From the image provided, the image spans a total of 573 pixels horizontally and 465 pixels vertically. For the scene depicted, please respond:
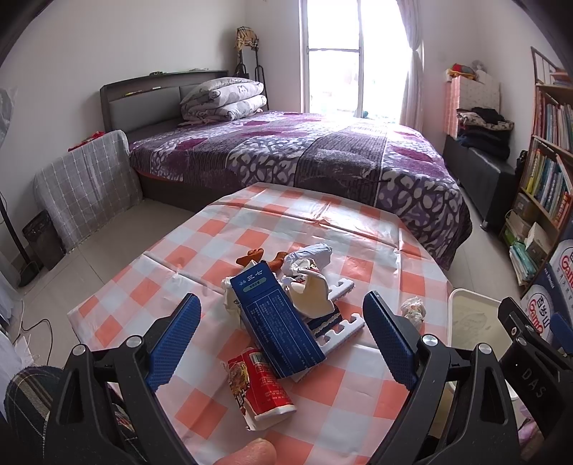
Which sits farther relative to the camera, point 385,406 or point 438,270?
point 438,270

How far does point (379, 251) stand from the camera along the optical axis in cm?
42.1

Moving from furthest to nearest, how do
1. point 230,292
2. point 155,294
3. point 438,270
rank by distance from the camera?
point 438,270, point 155,294, point 230,292

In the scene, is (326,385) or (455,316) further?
(455,316)

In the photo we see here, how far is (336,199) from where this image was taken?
1.990ft

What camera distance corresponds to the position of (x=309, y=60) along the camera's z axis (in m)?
2.049

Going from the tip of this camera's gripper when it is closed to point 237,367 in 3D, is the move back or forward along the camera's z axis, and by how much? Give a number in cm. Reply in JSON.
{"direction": "forward", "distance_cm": 8.3}

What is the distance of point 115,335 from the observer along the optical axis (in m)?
0.266

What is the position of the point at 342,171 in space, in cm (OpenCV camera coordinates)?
(17.9, -19.2, 61.7)

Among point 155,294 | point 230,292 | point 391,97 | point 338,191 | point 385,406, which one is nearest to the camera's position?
point 385,406

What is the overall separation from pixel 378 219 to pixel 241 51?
2.666m

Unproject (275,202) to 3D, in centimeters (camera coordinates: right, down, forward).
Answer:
(-1.9, -9.2, 58.1)

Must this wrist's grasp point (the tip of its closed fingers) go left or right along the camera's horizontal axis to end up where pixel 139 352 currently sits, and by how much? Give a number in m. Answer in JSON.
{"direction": "left", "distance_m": 0.054}

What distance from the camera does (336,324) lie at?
30.2 centimetres

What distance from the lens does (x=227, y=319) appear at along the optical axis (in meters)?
0.314

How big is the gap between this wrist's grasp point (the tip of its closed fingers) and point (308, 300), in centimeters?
14.9

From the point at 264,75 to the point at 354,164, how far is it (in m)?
2.587

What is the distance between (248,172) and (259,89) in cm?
156.3

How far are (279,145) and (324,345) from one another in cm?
70.3

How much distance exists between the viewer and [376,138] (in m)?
0.900

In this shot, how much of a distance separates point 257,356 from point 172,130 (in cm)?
191.1

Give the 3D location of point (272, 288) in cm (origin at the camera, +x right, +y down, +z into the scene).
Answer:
(-1.2, 6.2, 26.3)

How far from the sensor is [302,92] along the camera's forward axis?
7.579 feet

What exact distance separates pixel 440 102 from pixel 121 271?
2.833 meters

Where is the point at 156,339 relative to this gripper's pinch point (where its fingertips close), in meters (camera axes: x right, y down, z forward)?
(-0.051, 0.007, -0.059)

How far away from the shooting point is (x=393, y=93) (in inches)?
74.40

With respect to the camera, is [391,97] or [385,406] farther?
[391,97]
